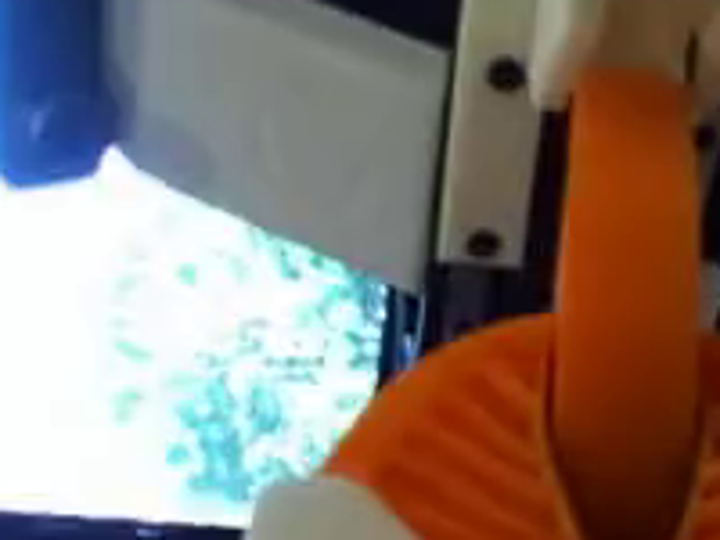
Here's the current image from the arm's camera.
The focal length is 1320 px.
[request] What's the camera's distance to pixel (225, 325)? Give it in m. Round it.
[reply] Around 2.95 meters.
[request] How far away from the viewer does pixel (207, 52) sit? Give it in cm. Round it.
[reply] I'd say 33 centimeters.
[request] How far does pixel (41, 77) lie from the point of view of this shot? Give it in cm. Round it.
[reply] It's roughly 34 centimeters from the lens.
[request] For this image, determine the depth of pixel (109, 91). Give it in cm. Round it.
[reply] Roughly 34 centimeters from the viewpoint.
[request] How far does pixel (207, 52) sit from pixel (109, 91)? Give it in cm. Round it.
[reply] Looks like 3 centimeters.
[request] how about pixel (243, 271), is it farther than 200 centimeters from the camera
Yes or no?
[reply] yes
